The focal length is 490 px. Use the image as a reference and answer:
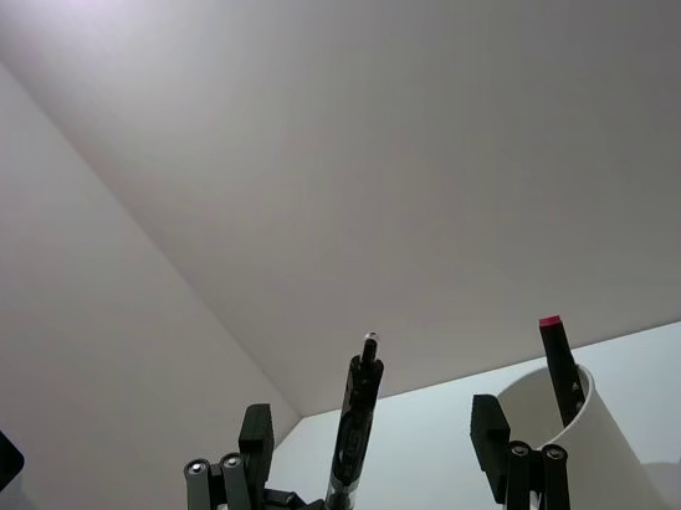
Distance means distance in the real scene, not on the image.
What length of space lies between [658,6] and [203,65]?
0.510 meters

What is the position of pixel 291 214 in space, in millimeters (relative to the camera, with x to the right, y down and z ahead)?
(-70, -58, 708)

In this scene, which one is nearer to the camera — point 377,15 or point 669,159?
point 669,159

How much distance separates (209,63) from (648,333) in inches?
23.81

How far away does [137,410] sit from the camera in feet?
2.701

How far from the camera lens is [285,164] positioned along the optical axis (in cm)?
66.1

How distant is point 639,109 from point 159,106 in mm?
628

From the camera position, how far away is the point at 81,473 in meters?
0.744

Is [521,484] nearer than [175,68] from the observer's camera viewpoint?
Yes

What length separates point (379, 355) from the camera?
766mm

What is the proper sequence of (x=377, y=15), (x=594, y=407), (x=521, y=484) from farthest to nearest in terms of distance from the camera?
(x=377, y=15) → (x=594, y=407) → (x=521, y=484)

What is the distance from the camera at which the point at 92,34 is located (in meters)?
0.741

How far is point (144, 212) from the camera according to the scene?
3.101 feet

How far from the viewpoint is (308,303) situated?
80.0 cm

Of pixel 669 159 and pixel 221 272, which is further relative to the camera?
pixel 221 272

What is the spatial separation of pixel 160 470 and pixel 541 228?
0.712 m

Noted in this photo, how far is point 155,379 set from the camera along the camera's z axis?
860mm

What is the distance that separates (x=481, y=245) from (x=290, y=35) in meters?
0.319

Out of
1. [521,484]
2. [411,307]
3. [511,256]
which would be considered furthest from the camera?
[411,307]

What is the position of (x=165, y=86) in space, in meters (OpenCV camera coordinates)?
(-0.248, -0.240, 0.711)

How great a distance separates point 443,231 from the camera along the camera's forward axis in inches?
22.72

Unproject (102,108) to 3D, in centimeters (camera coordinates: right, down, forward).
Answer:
(-39.5, -24.4, 83.1)

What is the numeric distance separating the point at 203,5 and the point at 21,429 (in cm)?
64.1
